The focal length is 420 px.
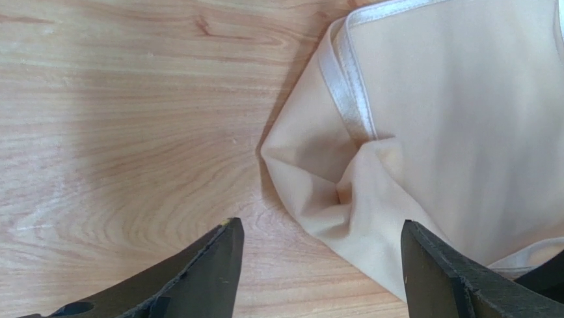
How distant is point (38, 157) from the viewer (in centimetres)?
17.8

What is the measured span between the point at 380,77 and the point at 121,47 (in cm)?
12.9

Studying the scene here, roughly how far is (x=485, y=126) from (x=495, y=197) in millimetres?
50

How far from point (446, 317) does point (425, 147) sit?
169 mm

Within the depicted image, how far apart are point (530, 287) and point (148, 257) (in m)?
0.20

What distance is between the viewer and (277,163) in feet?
0.70

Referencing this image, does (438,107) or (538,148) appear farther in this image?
(538,148)

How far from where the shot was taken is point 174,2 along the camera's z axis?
18.9 centimetres

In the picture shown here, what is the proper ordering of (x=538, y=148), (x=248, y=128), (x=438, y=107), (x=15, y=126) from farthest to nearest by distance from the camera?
(x=538, y=148) > (x=438, y=107) > (x=248, y=128) > (x=15, y=126)

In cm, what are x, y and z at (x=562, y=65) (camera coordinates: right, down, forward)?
(19.9, -6.7, 28.2)

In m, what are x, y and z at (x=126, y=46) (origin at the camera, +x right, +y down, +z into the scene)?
(-0.064, -0.047, 0.185)

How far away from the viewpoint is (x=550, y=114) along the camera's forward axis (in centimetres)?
28.4

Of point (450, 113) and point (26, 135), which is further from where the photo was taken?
point (450, 113)

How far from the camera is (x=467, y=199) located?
26.4 centimetres

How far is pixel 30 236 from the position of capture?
0.588 feet

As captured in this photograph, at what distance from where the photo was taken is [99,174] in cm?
18.6

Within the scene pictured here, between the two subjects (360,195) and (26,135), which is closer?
(26,135)

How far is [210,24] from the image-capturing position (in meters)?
0.20

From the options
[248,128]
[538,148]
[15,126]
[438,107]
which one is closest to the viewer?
[15,126]

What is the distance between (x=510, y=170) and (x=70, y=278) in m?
0.27

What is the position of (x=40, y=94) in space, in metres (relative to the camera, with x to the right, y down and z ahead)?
(-0.094, -0.025, 0.176)

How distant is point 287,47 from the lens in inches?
8.25

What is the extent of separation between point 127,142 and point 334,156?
3.99 inches
